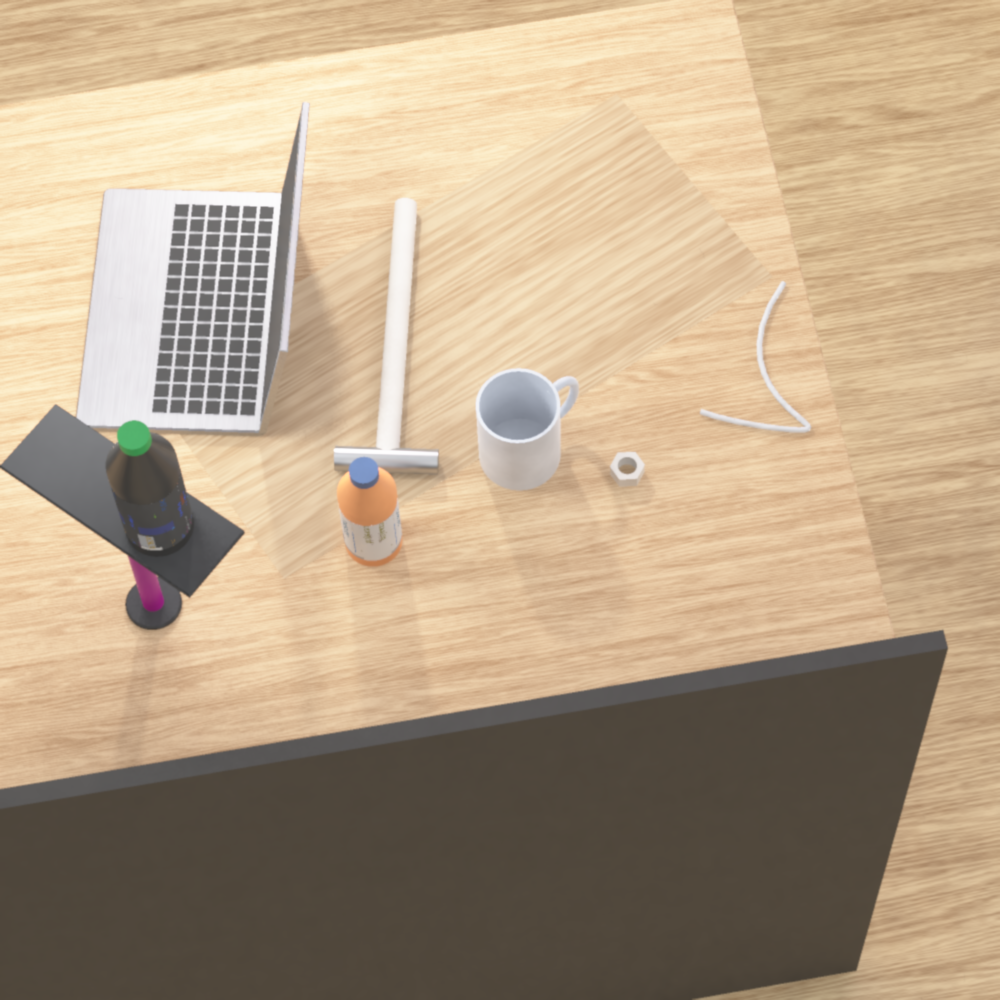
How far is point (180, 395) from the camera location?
10.409ft

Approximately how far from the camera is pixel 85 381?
10.446 feet

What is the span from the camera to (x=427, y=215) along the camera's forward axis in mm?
3282

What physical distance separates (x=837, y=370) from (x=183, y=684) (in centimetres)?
141.1

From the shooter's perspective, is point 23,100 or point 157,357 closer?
point 157,357

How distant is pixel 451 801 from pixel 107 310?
0.687 meters

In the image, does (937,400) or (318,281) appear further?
(937,400)

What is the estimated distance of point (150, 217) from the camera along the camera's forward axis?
327.5cm

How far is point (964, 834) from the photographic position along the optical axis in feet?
12.560

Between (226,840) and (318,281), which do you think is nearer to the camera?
(226,840)

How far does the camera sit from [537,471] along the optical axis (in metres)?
3.097

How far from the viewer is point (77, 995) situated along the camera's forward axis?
3.305 metres

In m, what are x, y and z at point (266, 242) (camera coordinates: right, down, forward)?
(-0.258, -0.285, 3.256)

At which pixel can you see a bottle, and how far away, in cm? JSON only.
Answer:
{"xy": [369, 513], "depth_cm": 298.5}

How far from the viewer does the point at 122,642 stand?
305.9cm

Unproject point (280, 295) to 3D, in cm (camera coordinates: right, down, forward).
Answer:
(-22.9, -21.4, 307.8)

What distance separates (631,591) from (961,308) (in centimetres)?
127.5

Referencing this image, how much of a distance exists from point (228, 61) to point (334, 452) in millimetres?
1427
